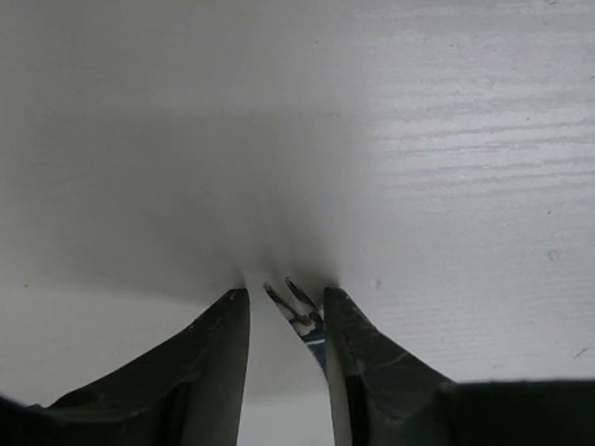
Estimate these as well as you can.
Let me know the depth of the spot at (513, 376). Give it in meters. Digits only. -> 0.169
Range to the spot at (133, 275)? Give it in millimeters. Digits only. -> 145
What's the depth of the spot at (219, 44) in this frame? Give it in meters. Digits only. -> 0.109
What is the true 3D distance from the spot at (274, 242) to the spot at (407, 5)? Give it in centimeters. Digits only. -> 6.5
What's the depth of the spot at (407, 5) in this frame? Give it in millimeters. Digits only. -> 105
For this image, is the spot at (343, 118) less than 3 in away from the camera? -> No.
